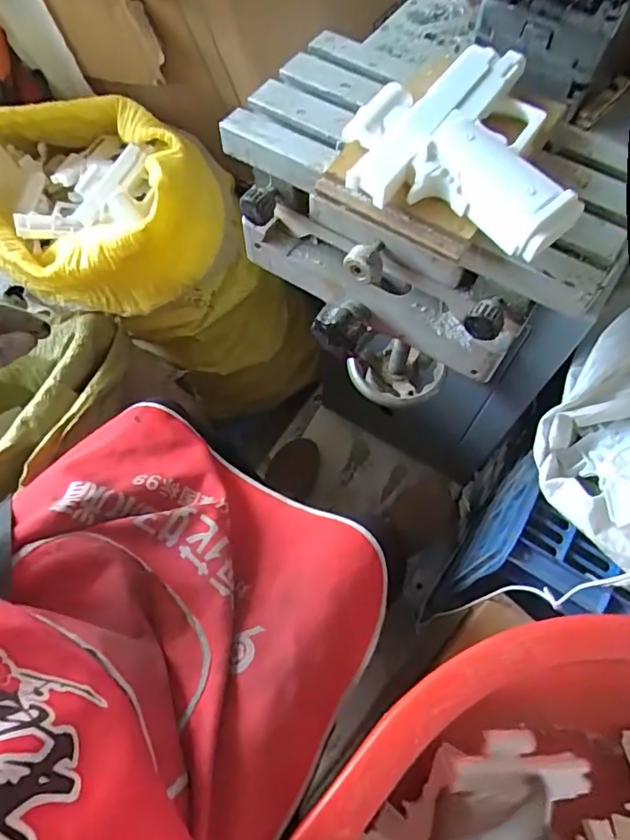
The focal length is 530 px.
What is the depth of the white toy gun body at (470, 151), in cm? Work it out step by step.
Opposite edges: (453, 60), (531, 261)
Actual size ≈ 11.6 cm
Size in the image = √((531 - 453)² + (261 - 60)²) = 216 px
Depth = focal length × actual size / size in the image = 530 × 11.6 / 216 = 28.5 cm
